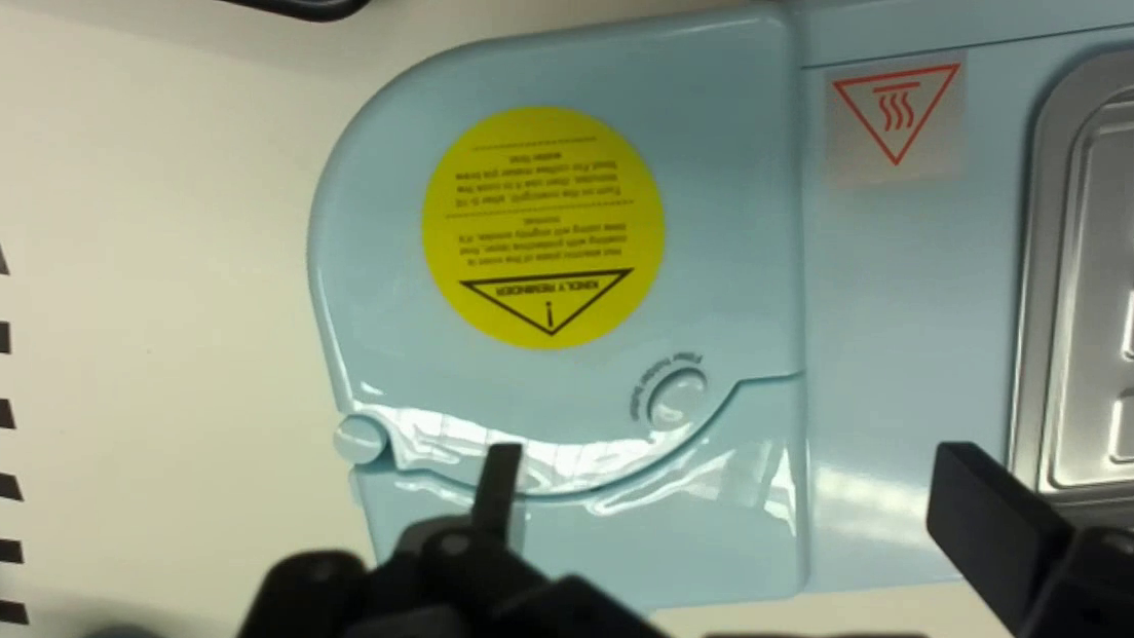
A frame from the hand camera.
1. Check whether the yellow sticker measures more than 3 centimeters from side to side.
yes
2. i need the depth for the yellow sticker
(Unit: centimeters) Digits only.
20
